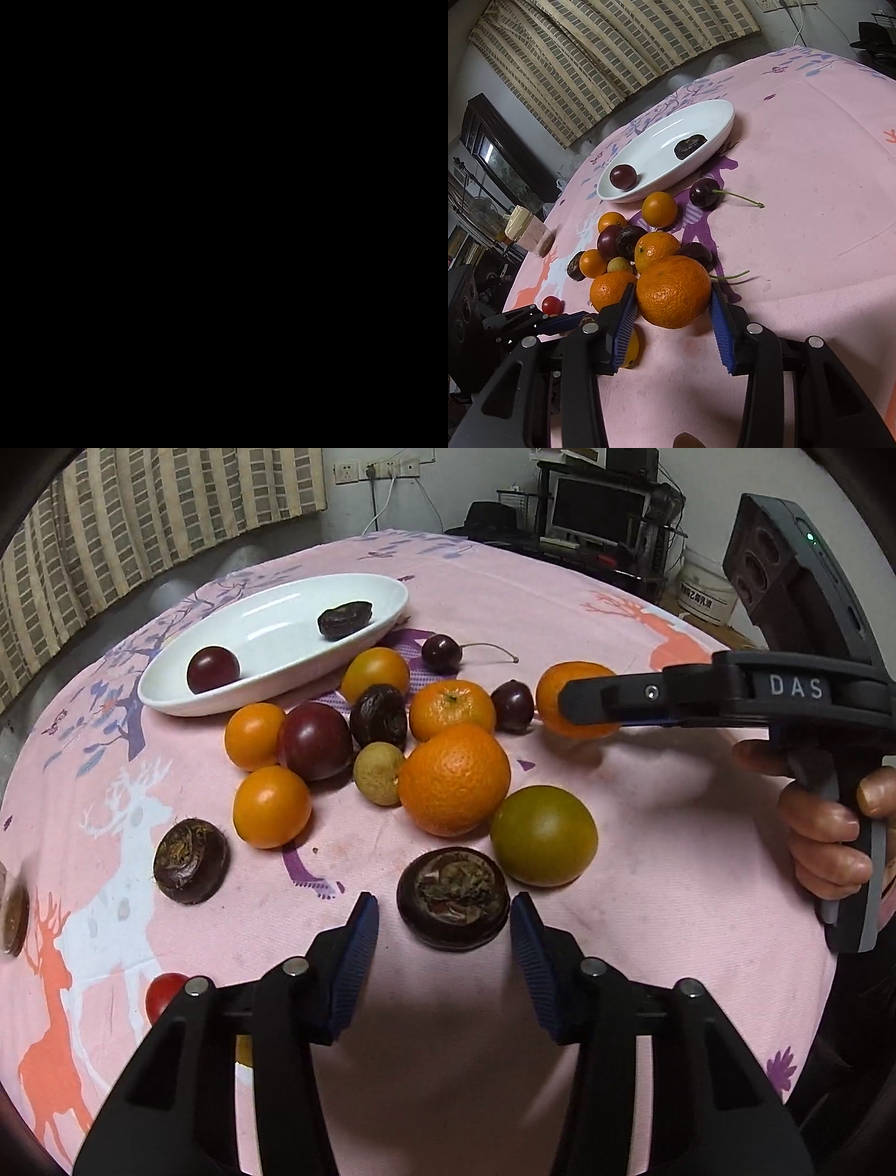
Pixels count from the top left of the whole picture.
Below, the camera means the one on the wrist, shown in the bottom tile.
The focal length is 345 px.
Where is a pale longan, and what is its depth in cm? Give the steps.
Location: (378, 773)
Opposite edges: (374, 803), (381, 742)
Size in the image = √((381 − 374)² + (803 − 742)²) = 61 px
True size ≈ 2.7 cm
Depth = focal length × true size / size in the image = 345 × 2.7 / 61 = 15.3 cm
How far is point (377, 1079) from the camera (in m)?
0.09
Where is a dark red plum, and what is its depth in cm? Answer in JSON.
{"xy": [213, 669], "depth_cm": 18.5}
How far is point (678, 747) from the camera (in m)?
0.17
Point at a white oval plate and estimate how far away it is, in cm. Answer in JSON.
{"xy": [169, 683], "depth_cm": 22.2}
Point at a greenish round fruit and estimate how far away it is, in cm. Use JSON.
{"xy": [544, 836], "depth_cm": 11.1}
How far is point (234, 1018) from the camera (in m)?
0.06
